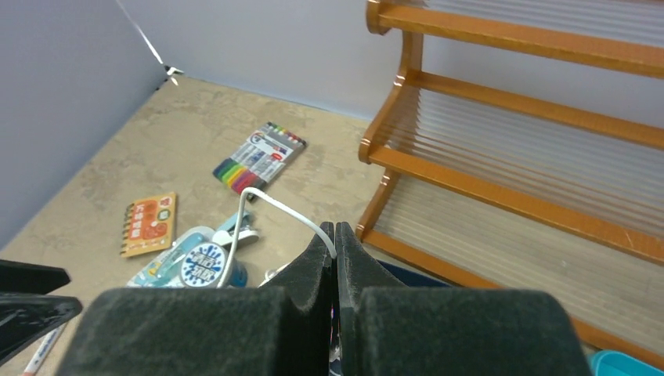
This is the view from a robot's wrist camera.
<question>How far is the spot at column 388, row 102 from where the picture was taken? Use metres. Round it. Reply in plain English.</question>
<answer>Looking through the camera, the spot at column 388, row 102 is about 0.38 m away.</answer>
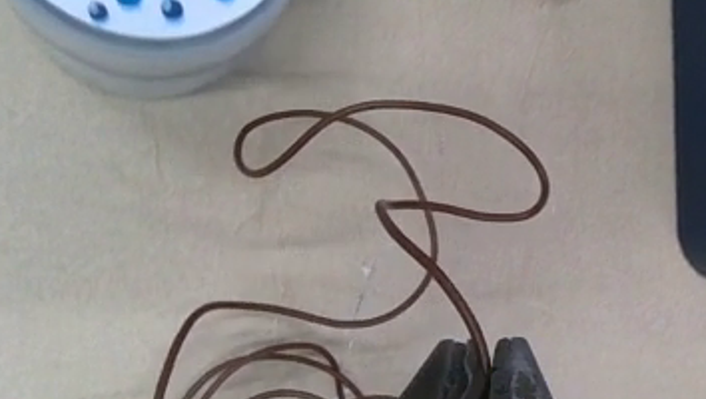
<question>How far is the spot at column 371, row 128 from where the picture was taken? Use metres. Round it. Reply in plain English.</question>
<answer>Looking through the camera, the spot at column 371, row 128 is about 0.26 m away.</answer>
